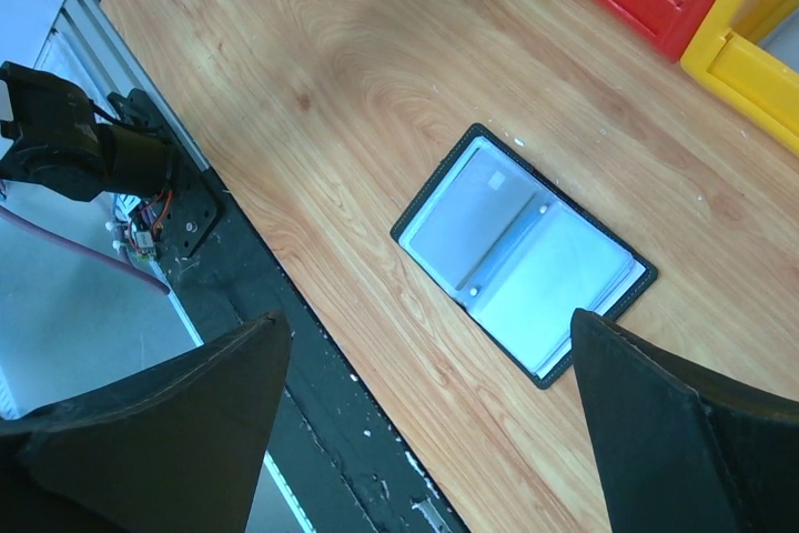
Input: If the two vertical halves of the frame changed places, would the part of the red bin at (664, 21) be found to the left of the centre line?
Output: yes
Input: Does the right half of the photo contain more or less of the red bin at (664, 21) than the left half?
Output: more
